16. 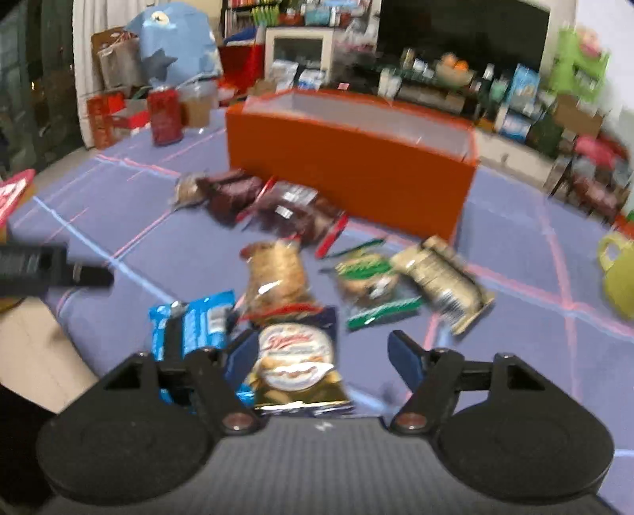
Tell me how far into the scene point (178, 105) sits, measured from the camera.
45.6cm
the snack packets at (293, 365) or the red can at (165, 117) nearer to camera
the snack packets
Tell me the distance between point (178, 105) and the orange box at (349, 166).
40.3cm
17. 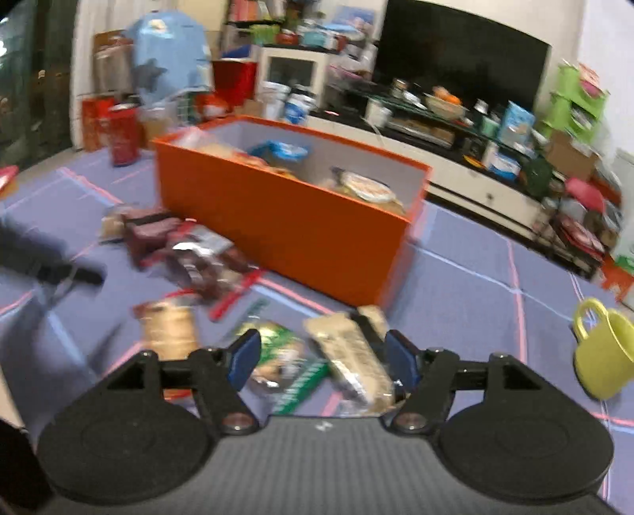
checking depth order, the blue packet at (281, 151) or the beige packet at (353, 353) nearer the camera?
the beige packet
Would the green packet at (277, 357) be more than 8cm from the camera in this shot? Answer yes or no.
yes
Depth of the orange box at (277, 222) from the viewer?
25.4cm
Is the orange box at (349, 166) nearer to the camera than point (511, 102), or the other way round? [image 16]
the orange box at (349, 166)
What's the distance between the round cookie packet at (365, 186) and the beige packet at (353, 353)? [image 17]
15.3cm
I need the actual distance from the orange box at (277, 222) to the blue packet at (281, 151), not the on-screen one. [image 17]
14.0cm
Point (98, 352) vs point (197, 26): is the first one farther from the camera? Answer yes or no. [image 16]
no
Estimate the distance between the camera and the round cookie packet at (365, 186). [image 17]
27.3cm
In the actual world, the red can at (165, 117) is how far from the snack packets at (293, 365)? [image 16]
51.6cm
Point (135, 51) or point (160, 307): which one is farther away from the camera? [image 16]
point (135, 51)
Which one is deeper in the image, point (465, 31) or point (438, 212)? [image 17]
point (465, 31)
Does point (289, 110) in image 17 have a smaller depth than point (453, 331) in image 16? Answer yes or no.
no
